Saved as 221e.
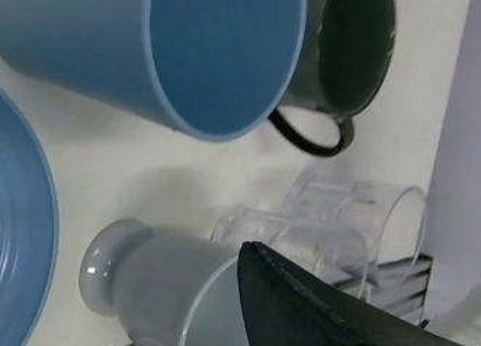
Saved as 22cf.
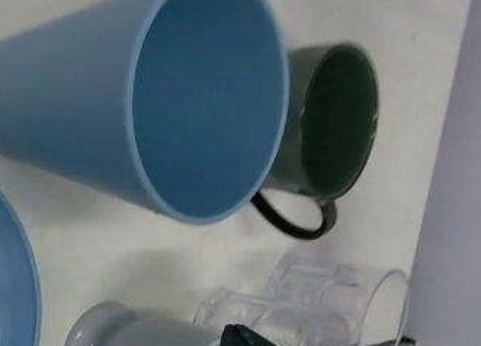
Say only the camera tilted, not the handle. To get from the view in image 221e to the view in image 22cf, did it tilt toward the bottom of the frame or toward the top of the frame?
toward the top of the frame
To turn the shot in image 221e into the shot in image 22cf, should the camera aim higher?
yes
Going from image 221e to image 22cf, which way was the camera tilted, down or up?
up
